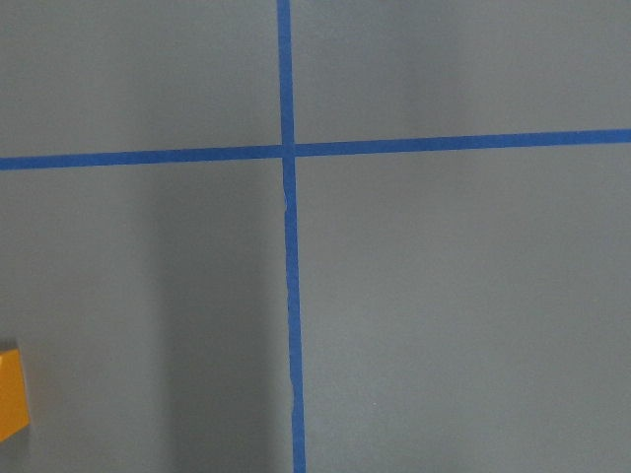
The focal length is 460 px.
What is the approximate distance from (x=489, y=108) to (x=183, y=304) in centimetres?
27.9

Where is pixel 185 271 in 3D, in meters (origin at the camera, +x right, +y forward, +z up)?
(-0.103, 0.360, -0.029)

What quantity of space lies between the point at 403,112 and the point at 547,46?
11.6 centimetres

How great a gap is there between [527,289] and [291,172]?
201 mm

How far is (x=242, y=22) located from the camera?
0.35m

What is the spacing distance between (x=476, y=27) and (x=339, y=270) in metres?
0.21

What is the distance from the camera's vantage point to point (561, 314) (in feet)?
1.13

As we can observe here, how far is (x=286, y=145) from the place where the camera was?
0.35m

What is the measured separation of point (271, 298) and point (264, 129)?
0.430ft

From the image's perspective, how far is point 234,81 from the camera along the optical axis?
1.153ft

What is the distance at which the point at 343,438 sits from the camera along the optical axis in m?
0.36

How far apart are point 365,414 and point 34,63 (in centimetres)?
38.1

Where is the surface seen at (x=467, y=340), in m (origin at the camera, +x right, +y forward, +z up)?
(0.116, 0.350, -0.081)

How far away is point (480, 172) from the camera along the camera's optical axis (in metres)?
0.34

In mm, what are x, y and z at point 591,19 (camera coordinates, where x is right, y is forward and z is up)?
(203, 335, 160)

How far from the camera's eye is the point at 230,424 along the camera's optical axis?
1.190 feet

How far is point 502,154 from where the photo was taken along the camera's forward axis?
0.34 metres

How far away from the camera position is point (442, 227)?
348 millimetres
